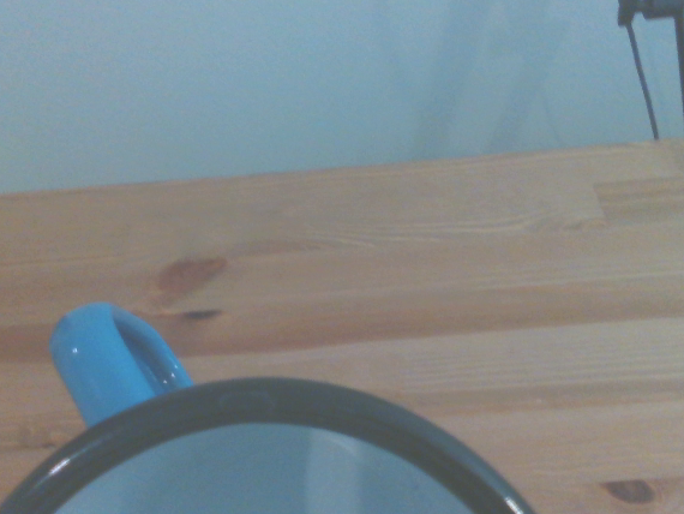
Find the distance between pixel (445, 328) and the camera. I need it in centimetres. Leave out the unit.

48.3

Who is nearer to the camera, pixel (127, 166) or pixel (605, 470)?

pixel (605, 470)

Say which is more distant from the camera: pixel (318, 357) or pixel (54, 24).

pixel (54, 24)

